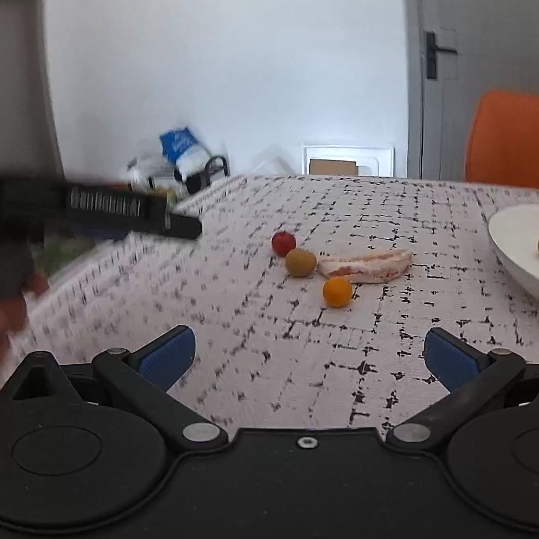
For the brown round fruit at pixel <301, 263> to get to the white plate at pixel <514, 228>, it must be dragged across the image to the right.
If the white plate at pixel <514, 228> were picked up and set down at the small orange at pixel <338, 291>, it would have traveled across the image to the left.
Left/right direction to push the red fruit at pixel <282, 241> to the white plate at pixel <514, 228>: right.
